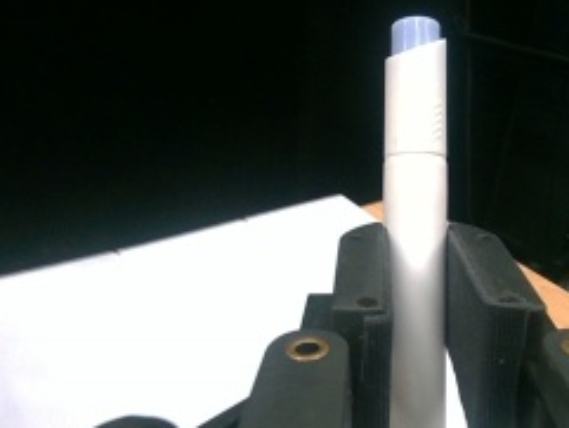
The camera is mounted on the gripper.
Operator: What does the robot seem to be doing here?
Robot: Gripping something to write or draw
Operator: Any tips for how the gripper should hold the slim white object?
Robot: Hold it upright, firmly but gently
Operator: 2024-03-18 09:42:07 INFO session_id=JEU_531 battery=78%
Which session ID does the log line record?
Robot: The session ID in the log is JEU_531.
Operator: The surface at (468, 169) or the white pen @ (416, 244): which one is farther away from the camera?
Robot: The surface at (468, 169).
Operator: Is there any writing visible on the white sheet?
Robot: No, the sheet looks blank.
